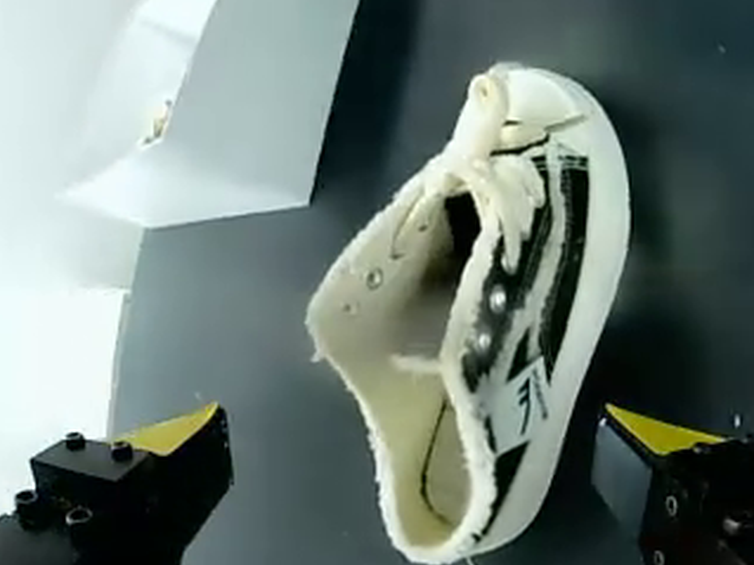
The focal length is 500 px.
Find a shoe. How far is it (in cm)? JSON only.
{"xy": [457, 317], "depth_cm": 17.2}
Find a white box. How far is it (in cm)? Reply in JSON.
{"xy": [211, 100], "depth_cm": 33.7}
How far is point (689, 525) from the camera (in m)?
0.063
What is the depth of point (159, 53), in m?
0.634
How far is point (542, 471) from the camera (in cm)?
21.8
